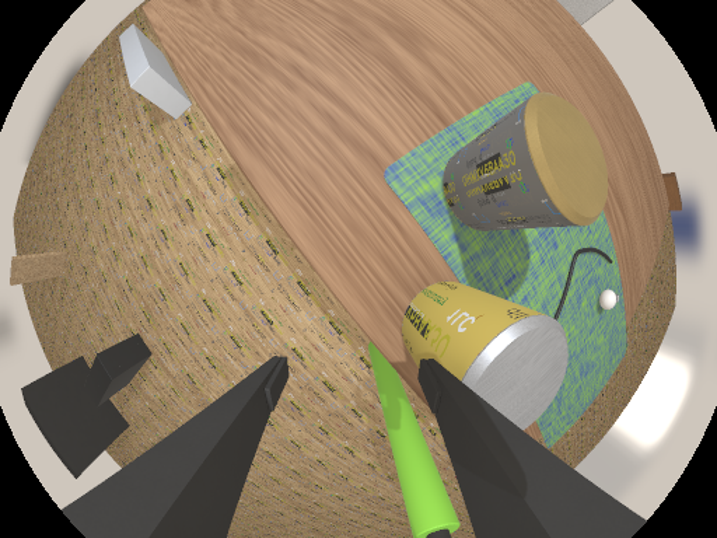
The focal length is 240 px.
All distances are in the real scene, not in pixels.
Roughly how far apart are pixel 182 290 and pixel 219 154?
2.487 feet

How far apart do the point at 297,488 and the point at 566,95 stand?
2355mm

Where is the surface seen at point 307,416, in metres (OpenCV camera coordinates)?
(-0.296, 0.856, 1.178)

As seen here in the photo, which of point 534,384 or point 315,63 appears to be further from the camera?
point 315,63

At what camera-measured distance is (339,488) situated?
4.175ft

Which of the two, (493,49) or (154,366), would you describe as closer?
(493,49)

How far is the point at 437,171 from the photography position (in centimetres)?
17.9

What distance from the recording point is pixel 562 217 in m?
0.083

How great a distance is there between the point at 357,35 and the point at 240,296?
1160 mm

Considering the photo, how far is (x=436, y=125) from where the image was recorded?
175 millimetres

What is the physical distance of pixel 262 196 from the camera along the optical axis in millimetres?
174

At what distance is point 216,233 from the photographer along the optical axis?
1.046m

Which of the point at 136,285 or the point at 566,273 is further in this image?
the point at 136,285

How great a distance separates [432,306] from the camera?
0.149 metres

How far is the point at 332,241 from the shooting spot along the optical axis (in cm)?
18.1

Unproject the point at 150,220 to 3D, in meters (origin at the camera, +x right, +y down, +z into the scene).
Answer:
(-1.223, -0.284, 1.006)

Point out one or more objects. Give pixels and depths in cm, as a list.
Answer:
- can (489, 346): 8.2 cm
- bulb (608, 299): 18.5 cm

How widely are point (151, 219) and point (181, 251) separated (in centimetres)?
32.1
